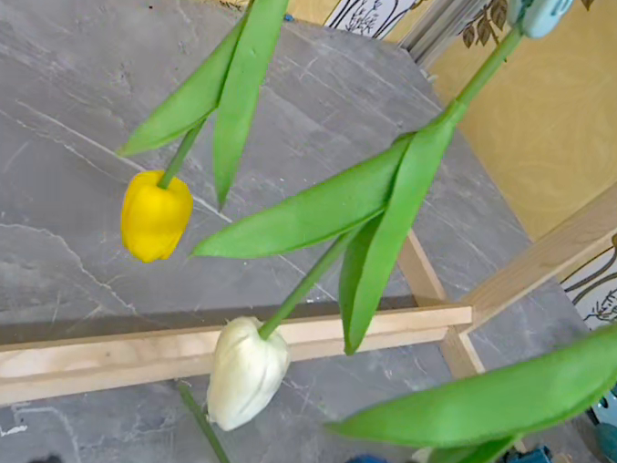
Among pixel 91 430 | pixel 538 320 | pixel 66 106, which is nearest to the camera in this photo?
pixel 91 430

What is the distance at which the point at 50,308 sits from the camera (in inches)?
13.94

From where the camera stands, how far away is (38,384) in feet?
1.000

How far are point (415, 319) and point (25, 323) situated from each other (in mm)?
282

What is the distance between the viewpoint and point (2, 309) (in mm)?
335

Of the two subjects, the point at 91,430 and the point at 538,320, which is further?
the point at 538,320

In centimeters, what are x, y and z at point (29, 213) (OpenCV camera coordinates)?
(-18.2, -1.1, 37.6)

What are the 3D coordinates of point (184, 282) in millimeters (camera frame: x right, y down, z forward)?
(-89, 32, 426)

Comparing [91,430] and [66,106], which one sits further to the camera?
[66,106]

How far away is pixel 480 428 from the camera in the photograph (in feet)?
0.780

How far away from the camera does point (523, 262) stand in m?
0.500

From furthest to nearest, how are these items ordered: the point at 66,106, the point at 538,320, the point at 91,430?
the point at 538,320 → the point at 66,106 → the point at 91,430

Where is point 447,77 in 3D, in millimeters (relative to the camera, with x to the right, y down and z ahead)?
(194, -213, 911)

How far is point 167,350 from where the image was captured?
340 millimetres

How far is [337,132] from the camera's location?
2.147 feet

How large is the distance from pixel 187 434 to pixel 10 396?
0.109m

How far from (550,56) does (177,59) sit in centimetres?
50.5

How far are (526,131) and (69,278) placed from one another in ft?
2.146

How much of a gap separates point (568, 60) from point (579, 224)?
16.22 inches

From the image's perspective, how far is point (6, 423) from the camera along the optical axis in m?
0.308

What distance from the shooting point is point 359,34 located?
86.5cm

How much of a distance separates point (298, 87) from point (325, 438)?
35.8cm
